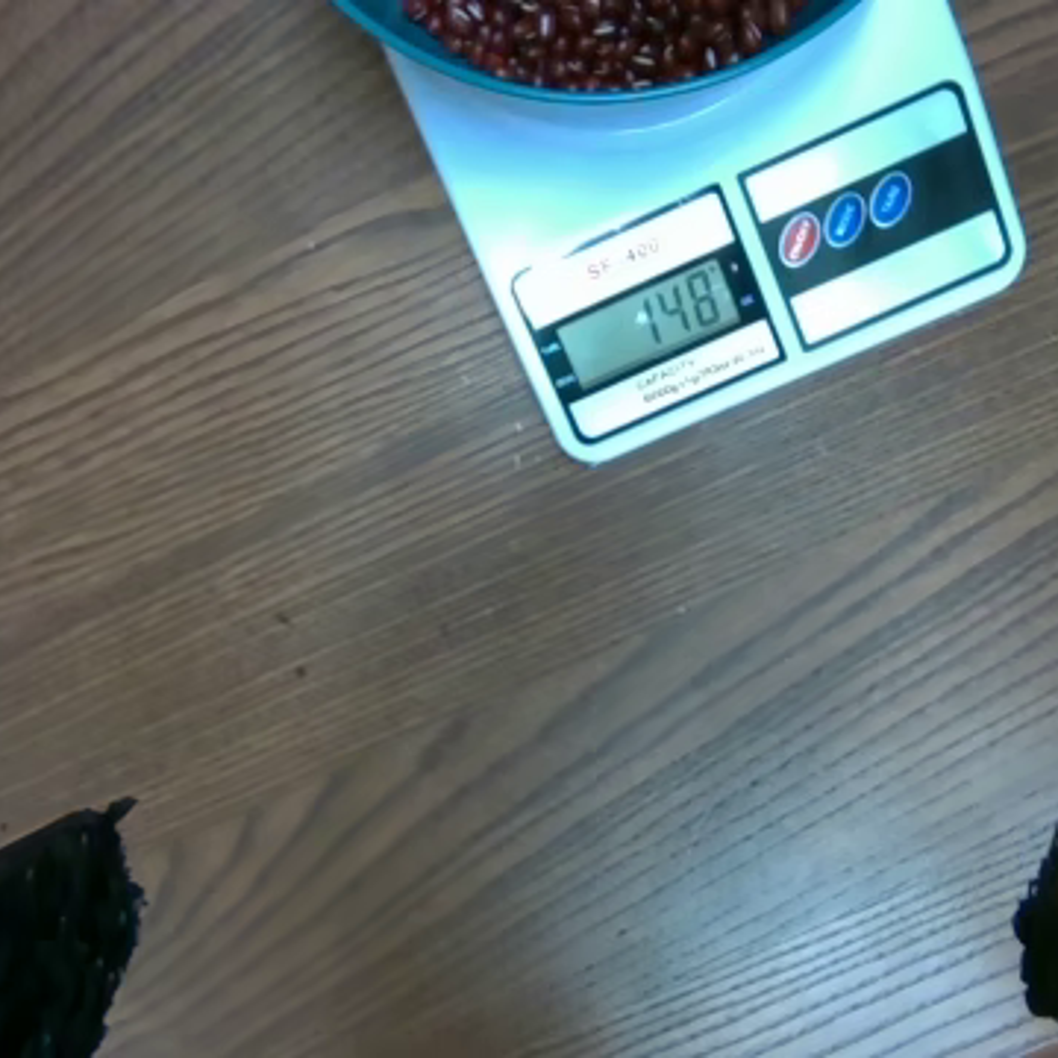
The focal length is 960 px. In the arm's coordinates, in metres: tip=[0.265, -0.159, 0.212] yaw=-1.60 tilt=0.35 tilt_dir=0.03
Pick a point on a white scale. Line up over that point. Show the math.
White scale: at (745, 224)
Spot straight below the gripper: (613, 565)
Offset right in the image ≈ 0.038 m
Offset up in the image ≈ 0.105 m
Image right, in the arm's axes = (cos(yaw), sin(yaw)) = (cos(-1.60), sin(-1.60)) = (-0.029, -1.000)
Image up, in the arm's axes = (-sin(yaw), cos(yaw)) = (1.000, -0.029)
Move = offset right × image right + offset up × image up = 0.038 × (-0.029, -1.000) + 0.105 × (1.000, -0.029) = (0.104, -0.041) m
Goal = tip + move = (0.265, -0.159) + (0.104, -0.041) = (0.369, -0.200) m
Length of the move = √(0.104² + (-0.041)²) = 0.112 m
Lined up already (within 0.02 m)? 0.112 ≥ 0.02, so no
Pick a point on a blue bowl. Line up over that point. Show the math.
Blue bowl: at (436, 60)
Spot straight below the gripper: (613, 565)
Offset right in the image ≈ -0.044 m
Offset up in the image ≈ 0.135 m
Image right, in the arm's axes = (cos(yaw), sin(yaw)) = (cos(-1.60), sin(-1.60)) = (-0.029, -1.000)
Image up, in the arm's axes = (-sin(yaw), cos(yaw)) = (1.000, -0.029)
Move = offset right × image right + offset up × image up = -0.044 × (-0.029, -1.000) + 0.135 × (1.000, -0.029) = (0.136, 0.040) m
Goal = tip + move = (0.265, -0.159) + (0.136, 0.040) = (0.401, -0.119) m
Length of the move = √(0.136² + 0.040²) = 0.142 m
Lined up already (within 0.02 m)? 0.142 ≥ 0.02, so no
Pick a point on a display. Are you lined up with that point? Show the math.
Display: at (677, 310)
Spot straight below the gripper: (613, 565)
Offset right in the image ≈ 0.019 m
Offset up in the image ≈ 0.081 m
Image right, in the arm's axes = (cos(yaw), sin(yaw)) = (cos(-1.60), sin(-1.60)) = (-0.029, -1.000)
Image up, in the arm's axes = (-sin(yaw), cos(yaw)) = (1.000, -0.029)
Move = offset right × image right + offset up × image up = 0.019 × (-0.029, -1.000) + 0.081 × (1.000, -0.029) = (0.080, -0.021) m
Goal = tip + move = (0.265, -0.159) + (0.080, -0.021) = (0.345, -0.180) m
Length of the move = √(0.080² + (-0.021)²) = 0.083 m
Lined up (within 0.02 m)? 0.083 ≥ 0.02, so no
